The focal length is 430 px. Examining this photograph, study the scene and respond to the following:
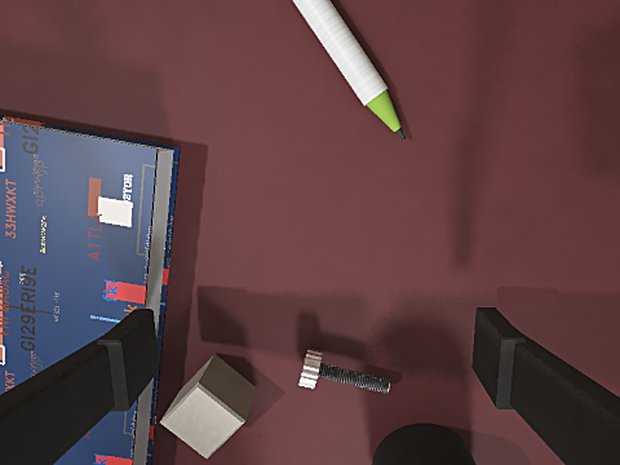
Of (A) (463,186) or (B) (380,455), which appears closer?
(A) (463,186)

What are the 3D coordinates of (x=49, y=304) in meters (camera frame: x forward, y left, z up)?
(0.157, 0.090, -0.025)

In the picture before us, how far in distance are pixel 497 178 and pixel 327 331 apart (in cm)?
8.7

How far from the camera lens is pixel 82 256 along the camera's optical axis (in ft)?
0.498

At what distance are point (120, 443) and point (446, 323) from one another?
0.433 ft

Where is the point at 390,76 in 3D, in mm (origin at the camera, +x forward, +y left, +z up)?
(150, -28, 54)

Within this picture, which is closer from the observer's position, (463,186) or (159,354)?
(463,186)

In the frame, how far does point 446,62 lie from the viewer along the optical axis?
0.148 metres

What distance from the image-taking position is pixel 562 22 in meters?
0.142

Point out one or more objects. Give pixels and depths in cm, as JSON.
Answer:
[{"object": "bolt", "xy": [337, 373], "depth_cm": 16.7}, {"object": "block", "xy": [209, 407], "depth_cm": 15.9}]

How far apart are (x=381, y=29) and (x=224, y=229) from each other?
9.1cm

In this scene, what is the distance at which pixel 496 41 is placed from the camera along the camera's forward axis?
14.5 cm

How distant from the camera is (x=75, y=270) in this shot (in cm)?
15.3

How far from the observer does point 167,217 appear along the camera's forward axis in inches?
6.55

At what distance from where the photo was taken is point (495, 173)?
154 mm

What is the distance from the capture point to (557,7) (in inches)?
5.54

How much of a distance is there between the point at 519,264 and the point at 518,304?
16 mm
